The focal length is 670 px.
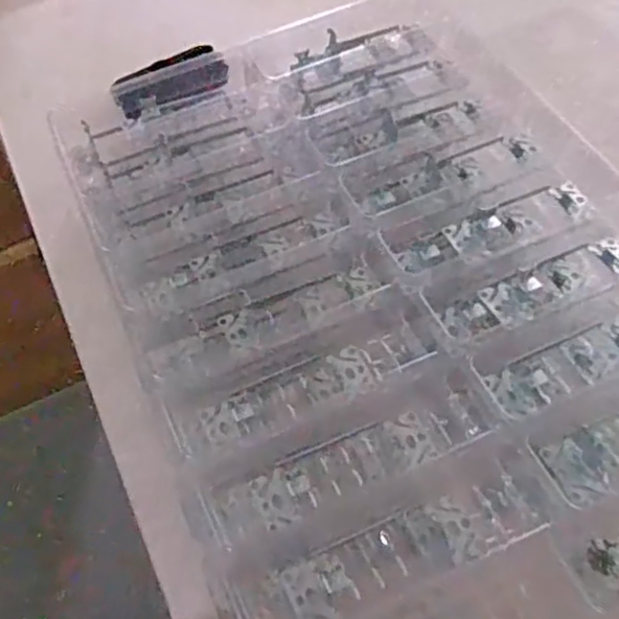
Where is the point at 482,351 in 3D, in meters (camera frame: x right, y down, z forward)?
(0.102, 0.025, 0.420)

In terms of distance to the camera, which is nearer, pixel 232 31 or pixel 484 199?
pixel 484 199

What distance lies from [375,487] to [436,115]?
11.50 inches

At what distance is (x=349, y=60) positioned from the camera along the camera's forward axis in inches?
21.73

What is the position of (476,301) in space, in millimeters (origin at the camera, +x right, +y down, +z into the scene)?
(102, -6, 437)

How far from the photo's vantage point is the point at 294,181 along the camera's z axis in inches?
19.39

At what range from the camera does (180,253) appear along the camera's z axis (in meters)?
0.453

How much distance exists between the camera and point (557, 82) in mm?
636

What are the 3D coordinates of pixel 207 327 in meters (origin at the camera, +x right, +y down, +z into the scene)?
(-0.067, 0.011, 0.424)

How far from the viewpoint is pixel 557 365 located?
414 mm

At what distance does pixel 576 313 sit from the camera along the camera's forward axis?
0.433 m

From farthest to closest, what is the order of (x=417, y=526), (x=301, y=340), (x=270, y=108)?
(x=270, y=108), (x=301, y=340), (x=417, y=526)

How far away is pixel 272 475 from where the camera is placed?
0.380 metres

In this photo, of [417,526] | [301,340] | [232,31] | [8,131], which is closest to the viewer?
[417,526]

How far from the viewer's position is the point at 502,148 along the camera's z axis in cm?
49.9

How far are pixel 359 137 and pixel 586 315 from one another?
203 millimetres

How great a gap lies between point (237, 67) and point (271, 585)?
0.390m

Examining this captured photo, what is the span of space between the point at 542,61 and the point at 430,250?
0.307 meters

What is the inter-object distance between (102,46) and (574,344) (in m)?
0.536

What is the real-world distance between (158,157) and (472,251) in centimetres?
23.9

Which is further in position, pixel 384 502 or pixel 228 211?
pixel 228 211

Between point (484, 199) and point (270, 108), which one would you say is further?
point (270, 108)

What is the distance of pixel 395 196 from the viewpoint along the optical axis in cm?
48.2
